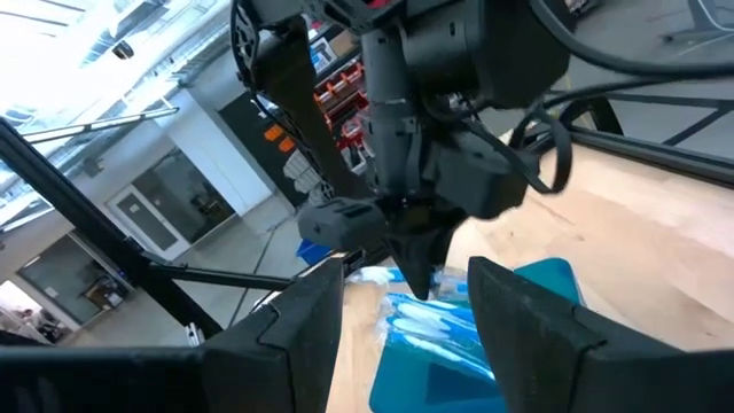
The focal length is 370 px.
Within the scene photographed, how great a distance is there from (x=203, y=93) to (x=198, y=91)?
0.204 feet

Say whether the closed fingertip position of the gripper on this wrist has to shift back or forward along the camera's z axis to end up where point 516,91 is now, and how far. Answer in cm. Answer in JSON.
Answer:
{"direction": "forward", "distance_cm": 7.8}

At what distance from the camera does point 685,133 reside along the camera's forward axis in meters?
1.75

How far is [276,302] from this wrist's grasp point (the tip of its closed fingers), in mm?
44

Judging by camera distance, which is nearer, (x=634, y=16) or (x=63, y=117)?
(x=634, y=16)

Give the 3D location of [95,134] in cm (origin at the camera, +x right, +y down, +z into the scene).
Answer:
(-341.4, -93.4, 462.4)

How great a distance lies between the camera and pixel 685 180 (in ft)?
1.28

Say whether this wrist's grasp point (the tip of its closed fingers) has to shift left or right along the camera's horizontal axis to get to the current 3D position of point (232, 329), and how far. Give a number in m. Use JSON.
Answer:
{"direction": "left", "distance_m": 0.035}

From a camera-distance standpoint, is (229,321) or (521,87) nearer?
(521,87)

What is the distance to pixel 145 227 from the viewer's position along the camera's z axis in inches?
195.41

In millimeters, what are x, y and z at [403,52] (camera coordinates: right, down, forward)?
(22, -100, 236)

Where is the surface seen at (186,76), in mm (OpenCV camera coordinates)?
(-2388, -1746, 4860)

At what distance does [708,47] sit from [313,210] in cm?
299.3

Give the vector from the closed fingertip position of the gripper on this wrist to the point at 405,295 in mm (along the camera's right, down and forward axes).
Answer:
(27, 70, 273)

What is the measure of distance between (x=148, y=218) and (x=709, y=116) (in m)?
5.60

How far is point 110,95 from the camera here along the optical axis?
411.7 centimetres

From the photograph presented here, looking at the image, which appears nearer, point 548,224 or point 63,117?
point 548,224

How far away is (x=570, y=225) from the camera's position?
445mm

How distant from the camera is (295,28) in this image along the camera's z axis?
1.376 feet

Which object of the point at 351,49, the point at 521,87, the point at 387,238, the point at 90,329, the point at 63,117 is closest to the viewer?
the point at 521,87

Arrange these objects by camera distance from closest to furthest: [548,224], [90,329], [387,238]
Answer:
1. [387,238]
2. [548,224]
3. [90,329]

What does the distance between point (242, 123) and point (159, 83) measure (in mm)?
1384

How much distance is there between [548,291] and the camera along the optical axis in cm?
8.0

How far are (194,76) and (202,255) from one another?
2.40m

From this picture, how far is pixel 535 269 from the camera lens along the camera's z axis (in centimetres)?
33.3

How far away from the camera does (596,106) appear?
59.6 centimetres

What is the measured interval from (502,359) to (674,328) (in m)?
0.29
